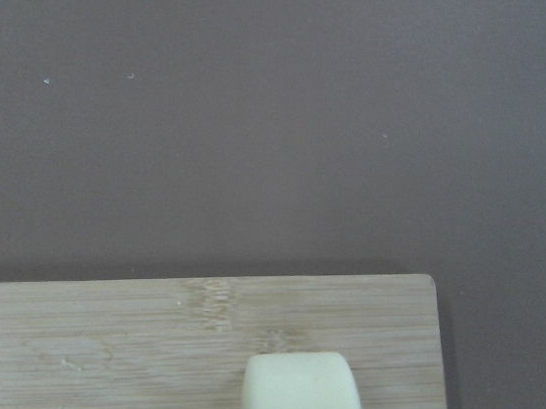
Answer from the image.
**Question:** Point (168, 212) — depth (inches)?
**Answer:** 7.7in

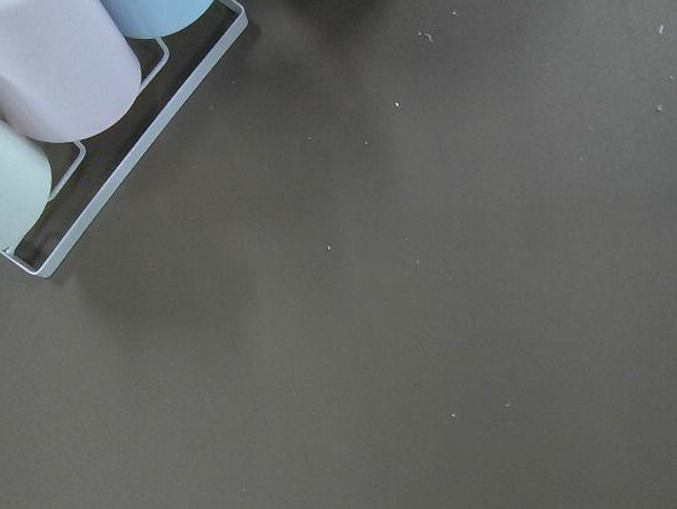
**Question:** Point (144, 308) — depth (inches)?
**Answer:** 14.7in

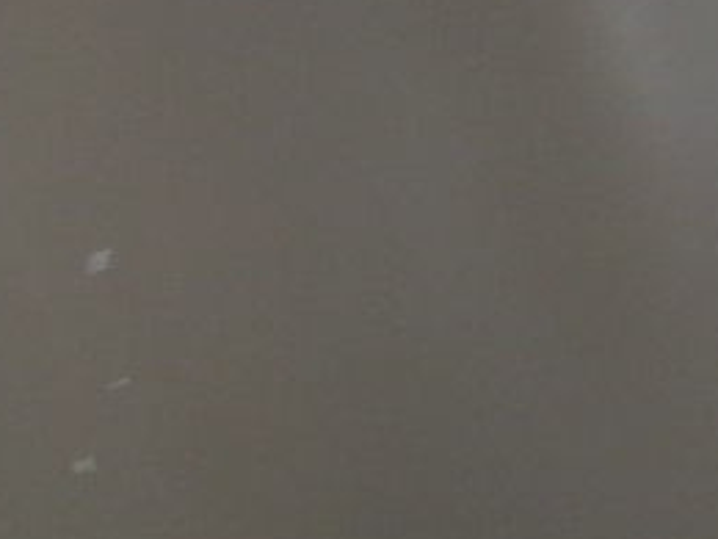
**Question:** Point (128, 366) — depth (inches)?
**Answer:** 15.5in

